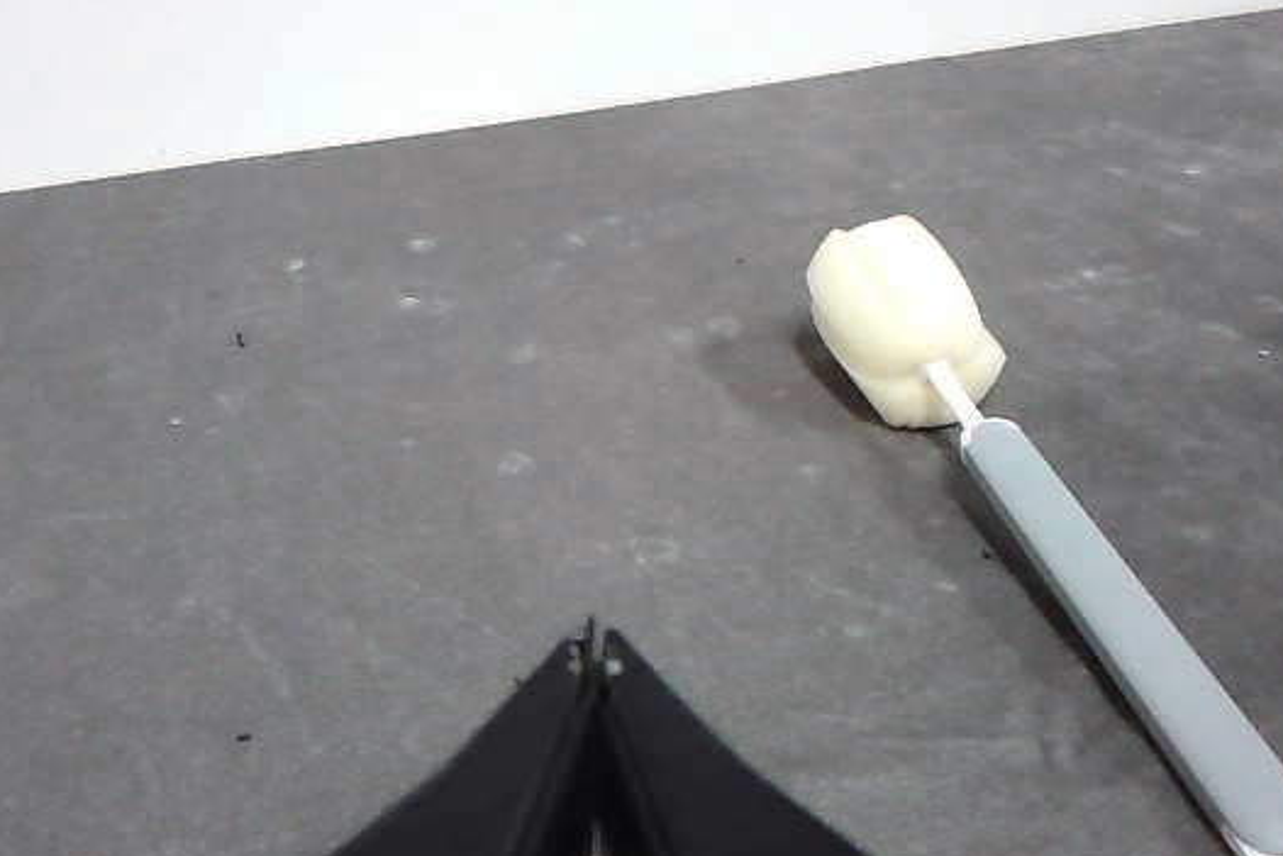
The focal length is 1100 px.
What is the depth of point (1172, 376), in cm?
41.7
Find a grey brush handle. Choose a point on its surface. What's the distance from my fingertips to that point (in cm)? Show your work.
Where the fingertips would meet: pixel (593, 666), depth ≈ 13.3 cm
Grey brush handle: pixel (1213, 745), depth ≈ 25.0 cm
Ahead = object depth - fingertip depth = 25.0 - 13.3 = 11.7 cm
Right of the fingertips ≈ 13.9 cm
Down from the fingertips ≈ 4.1 cm
Total distance = √(ahead² + right² + down²) = √(11.7² + 13.9² + 4.1²) = 18.6 cm
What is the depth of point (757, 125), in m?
0.706
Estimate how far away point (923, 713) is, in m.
0.280
